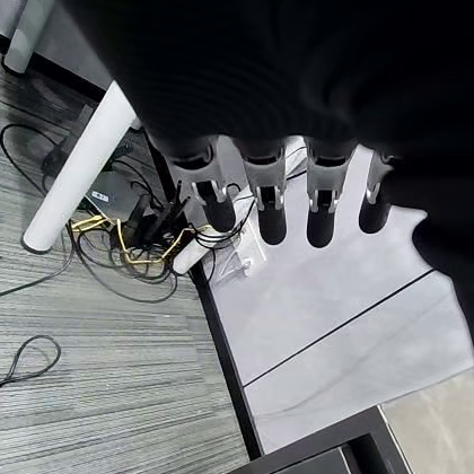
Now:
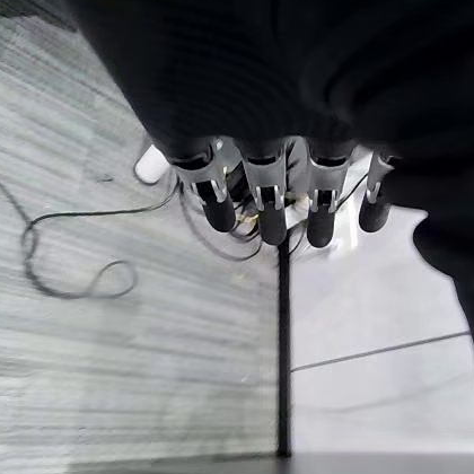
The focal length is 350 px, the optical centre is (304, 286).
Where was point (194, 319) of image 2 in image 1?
[132, 371]
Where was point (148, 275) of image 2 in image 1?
[69, 342]
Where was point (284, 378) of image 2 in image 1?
[238, 397]
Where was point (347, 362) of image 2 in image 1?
[289, 360]
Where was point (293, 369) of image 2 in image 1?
[245, 385]
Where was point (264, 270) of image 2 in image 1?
[187, 303]
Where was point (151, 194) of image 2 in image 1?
[48, 262]
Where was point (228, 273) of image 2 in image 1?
[153, 316]
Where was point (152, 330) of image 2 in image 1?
[91, 394]
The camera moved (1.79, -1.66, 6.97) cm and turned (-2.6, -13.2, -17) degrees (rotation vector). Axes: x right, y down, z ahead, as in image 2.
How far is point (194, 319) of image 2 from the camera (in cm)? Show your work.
Same point in image 1: (132, 371)
Lens distortion: small
Without the rotation = (132, 371) rotated by (2.6, 13.2, 17) degrees = (210, 310)
Parallax in x = 210 - 194 = 16 px
Pixels from centre = 210 - 304 = -94 px
Depth = (focal length * move right - pixels from centre * move ahead) / parallax = (350 * 1.79 - (-94) * 6.97) / 16 = (626.5 - (-655.18)) / 16 = 1281.68 / 16 = 80.1 cm
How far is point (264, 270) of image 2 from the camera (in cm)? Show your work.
Same point in image 1: (187, 303)
Lens distortion: small
Without the rotation = (187, 303) rotated by (2.6, 13.2, 17) degrees = (273, 265)
Parallax in x = 273 - 264 = 9 px, too small to triangulate
Depth ~ 98.3 cm
